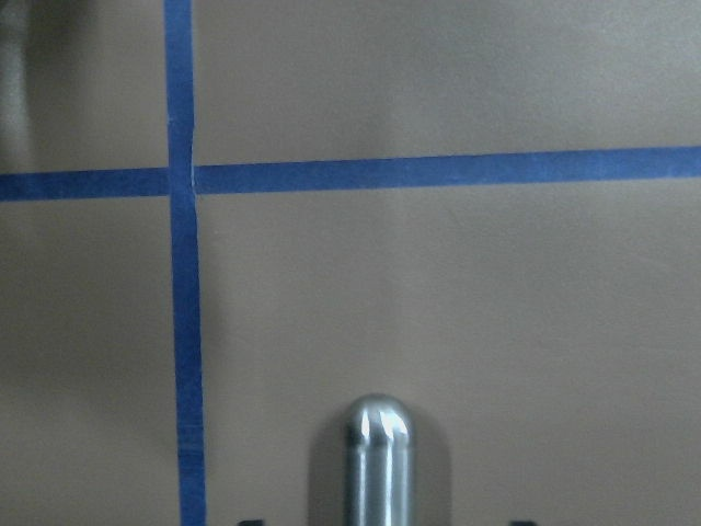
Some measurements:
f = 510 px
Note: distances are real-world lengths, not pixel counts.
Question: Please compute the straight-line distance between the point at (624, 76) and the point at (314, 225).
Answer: about 0.109 metres

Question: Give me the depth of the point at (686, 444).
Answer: about 0.162 metres

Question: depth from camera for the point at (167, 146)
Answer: about 0.176 metres

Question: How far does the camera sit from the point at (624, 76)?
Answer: about 0.160 metres

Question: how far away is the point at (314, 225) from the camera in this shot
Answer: about 0.172 metres

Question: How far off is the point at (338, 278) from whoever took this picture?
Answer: about 0.172 metres

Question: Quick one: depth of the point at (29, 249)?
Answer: about 0.182 metres

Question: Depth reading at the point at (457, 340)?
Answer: about 0.168 metres

